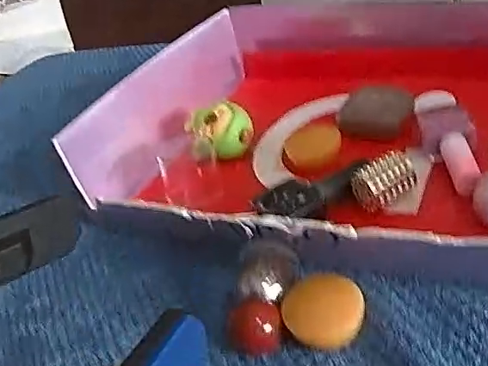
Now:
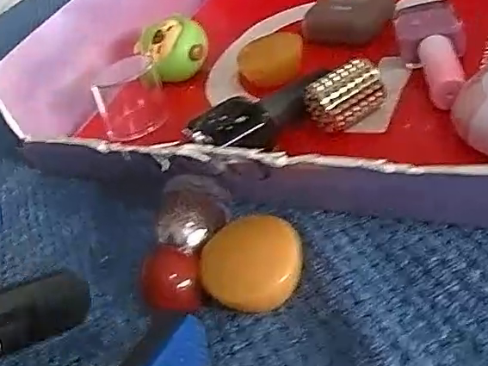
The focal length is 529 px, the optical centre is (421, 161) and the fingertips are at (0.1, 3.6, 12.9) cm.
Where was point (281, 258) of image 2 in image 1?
[347, 308]
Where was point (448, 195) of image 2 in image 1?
[478, 260]
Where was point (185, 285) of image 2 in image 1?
[269, 329]
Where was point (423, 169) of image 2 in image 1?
[462, 240]
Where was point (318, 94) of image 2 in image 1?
[364, 179]
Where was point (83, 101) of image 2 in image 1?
[138, 169]
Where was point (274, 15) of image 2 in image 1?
[305, 104]
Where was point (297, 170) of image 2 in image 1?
[363, 240]
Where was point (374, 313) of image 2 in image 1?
[423, 348]
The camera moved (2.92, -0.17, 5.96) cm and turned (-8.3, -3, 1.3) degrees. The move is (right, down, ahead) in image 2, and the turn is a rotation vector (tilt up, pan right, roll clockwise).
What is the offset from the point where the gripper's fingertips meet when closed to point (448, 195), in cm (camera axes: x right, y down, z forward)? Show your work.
Same point in image 1: (478, 260)
Lens distortion: small
Corrected for the turn = (478, 260) rotated by (8.3, 3, -1.3) degrees = (506, 181)
Parallax in x = 506 - 448 = 58 px
Pixels from centre = 506 - 421 = 85 px
Depth = (focal length · move right - pixels from centre · move ahead) / parallax = (529 · 2.92 - 85 · 5.96) / 58 = (1544.68 - 506.6) / 58 = 1038.08 / 58 = 17.9 cm
Right of the camera = (x - centre x) · depth / focal length = (448 - 421) · 17.9 / 529 = 0.9 cm
Down from the camera = (y - centre y) · depth / focal length = (195 - 161) · 17.9 / 529 = 1.2 cm
Offset = (right, down, depth) - fingertips = (0.9, 1.2, 17.9) - (0.1, 3.6, 12.9) = (0.8, -2.4, 5.0) cm
Between the fingers? no
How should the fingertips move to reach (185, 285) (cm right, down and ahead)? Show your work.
Same point in image 1: (269, 329)
Lens distortion: too large to triangulate
Estimated depth ≈ 16.6 cm
Right of the camera ≈ -8.1 cm
Down from the camera ≈ 4.3 cm
Offset = (right, down, depth) - fingertips = (-8.1, 4.3, 16.6) - (0.1, 3.6, 12.9) = (-8.2, 0.7, 3.7) cm
Between the fingers? no
